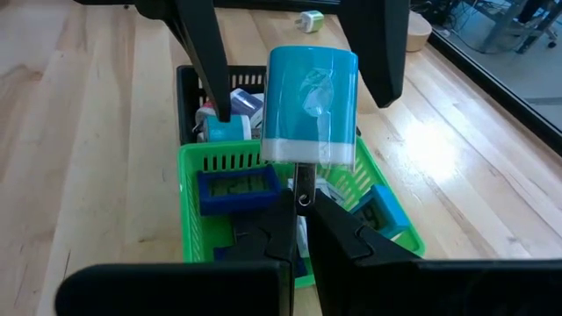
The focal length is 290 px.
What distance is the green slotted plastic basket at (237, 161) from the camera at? About 9.0 in.
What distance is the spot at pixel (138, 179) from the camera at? About 9.8 in.
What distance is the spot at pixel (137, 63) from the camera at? About 14.1 in.
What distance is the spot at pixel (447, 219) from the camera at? About 11.1 in.
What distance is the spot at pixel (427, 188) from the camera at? About 11.9 in.
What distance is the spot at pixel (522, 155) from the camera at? About 14.7 in.
